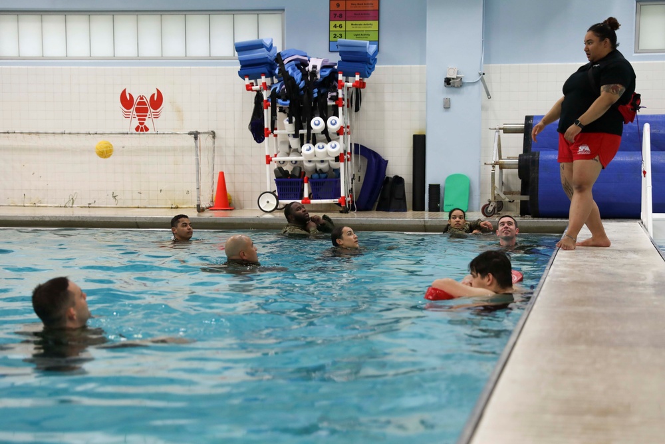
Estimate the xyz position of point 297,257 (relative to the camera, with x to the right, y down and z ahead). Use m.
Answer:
(-0.31, 0.32, 6.41)

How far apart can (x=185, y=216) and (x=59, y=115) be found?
525cm

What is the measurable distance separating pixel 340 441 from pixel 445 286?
211 centimetres

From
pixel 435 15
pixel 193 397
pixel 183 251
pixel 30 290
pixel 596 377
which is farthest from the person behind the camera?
pixel 435 15

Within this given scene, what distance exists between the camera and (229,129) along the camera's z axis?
1117cm

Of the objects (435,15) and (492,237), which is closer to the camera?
(492,237)

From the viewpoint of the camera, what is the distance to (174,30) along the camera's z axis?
11.2 metres

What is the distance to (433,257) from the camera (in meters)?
6.36

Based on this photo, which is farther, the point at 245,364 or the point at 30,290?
the point at 30,290

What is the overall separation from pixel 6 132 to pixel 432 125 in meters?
6.50

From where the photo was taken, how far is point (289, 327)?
3.66 m

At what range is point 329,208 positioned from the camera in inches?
420

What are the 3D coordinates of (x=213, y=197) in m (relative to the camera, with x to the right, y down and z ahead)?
(-1.87, -0.39, 11.19)

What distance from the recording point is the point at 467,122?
10.5 metres

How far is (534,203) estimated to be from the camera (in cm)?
864

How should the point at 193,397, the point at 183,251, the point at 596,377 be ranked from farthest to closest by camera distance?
the point at 183,251 > the point at 193,397 > the point at 596,377

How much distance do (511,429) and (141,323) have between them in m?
2.53

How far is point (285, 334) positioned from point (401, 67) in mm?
7955

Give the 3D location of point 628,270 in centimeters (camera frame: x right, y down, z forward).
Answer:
(176, 29, 423)

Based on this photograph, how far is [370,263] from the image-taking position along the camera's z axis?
6.01m

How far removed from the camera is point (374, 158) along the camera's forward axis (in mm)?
10742

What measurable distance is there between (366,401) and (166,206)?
9.29 m

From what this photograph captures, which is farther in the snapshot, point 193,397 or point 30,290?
point 30,290
